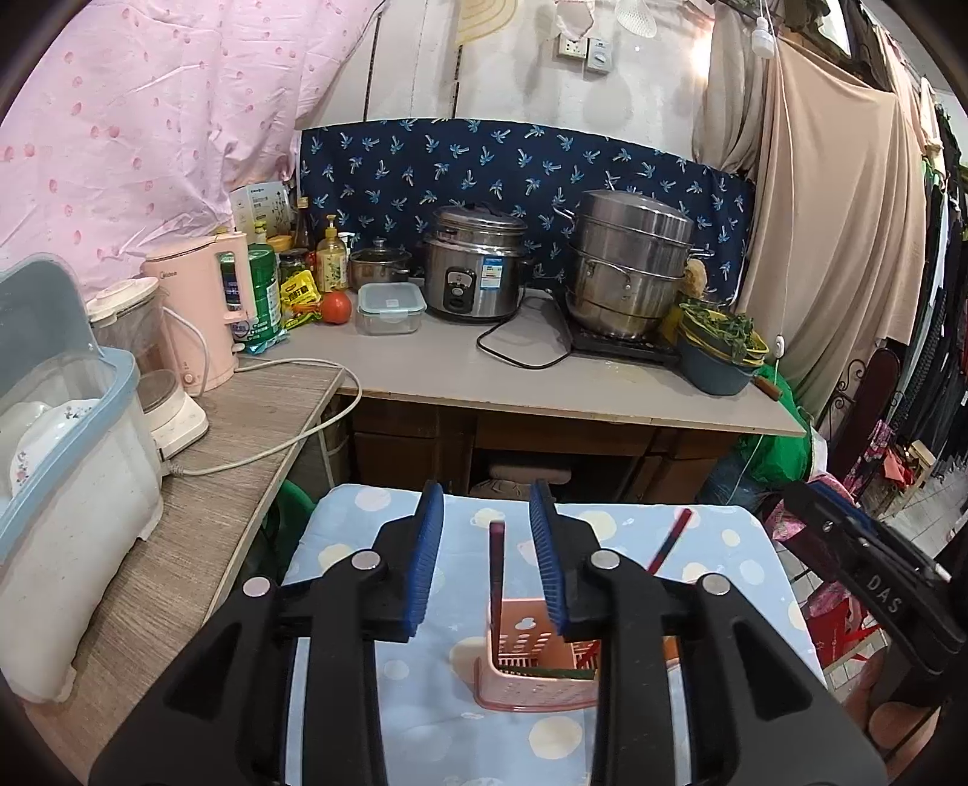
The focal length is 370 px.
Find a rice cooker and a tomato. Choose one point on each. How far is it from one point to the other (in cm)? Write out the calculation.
Rice cooker: pixel (478, 263), depth ~ 80.1 cm
Tomato: pixel (337, 309), depth ~ 80.1 cm
Gap across the image ~ 34.1 cm
Depth gap = 80.1 - 80.1 = 0.0 cm
Total distance = sqrt(gap across the image**2 + depth gap**2) = sqrt(34.1**2 + 0.0**2) = 34.1 cm
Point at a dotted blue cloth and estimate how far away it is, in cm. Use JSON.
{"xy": [425, 688], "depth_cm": 26.9}
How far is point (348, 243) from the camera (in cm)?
108.1
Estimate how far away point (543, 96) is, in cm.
87.8
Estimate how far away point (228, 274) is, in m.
0.54
